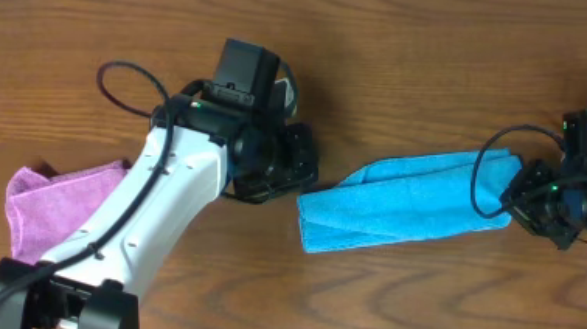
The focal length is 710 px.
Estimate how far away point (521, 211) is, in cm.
83.4
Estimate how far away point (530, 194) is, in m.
0.832
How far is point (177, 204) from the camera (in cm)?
53.1
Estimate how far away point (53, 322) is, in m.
0.481
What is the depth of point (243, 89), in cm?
66.4
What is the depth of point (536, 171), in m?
0.836
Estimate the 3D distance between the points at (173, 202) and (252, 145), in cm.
13.4
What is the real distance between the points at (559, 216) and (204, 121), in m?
0.410
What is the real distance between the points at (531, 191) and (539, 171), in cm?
2.6
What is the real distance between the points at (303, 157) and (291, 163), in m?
0.015
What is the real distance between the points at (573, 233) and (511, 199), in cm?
9.3
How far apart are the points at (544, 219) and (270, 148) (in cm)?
32.7
